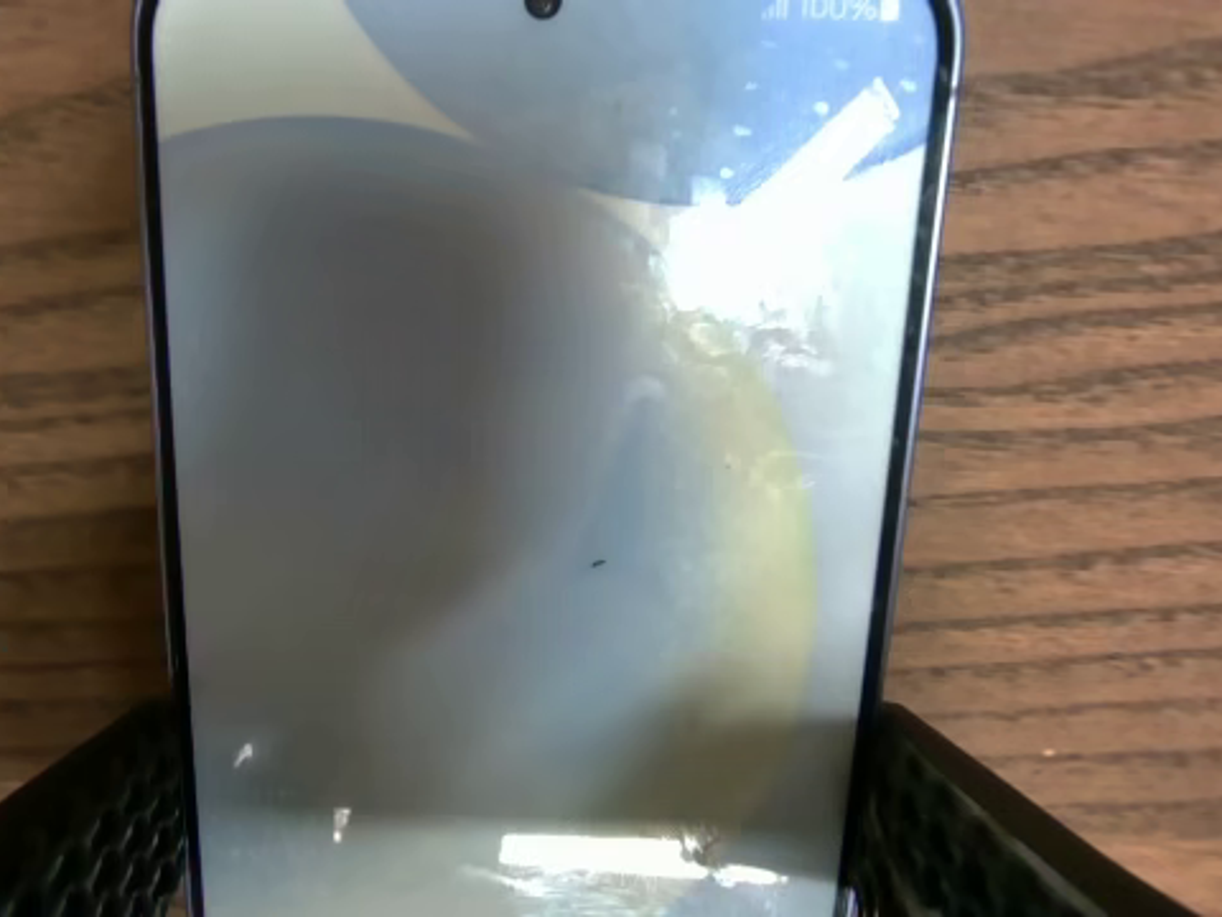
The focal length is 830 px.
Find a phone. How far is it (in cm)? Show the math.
Location: (543, 220)
Endpoints: (161, 458), (910, 458)
Size in pixels = 910 - 161 = 749 px
Physical size ≈ 7.2 cm
Distance = focal length × physical size / size in pixels = 830 × 7.2 / 749 = 8.0 cm
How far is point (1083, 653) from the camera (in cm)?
9.9
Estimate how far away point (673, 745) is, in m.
0.084
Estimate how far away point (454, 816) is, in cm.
8.6
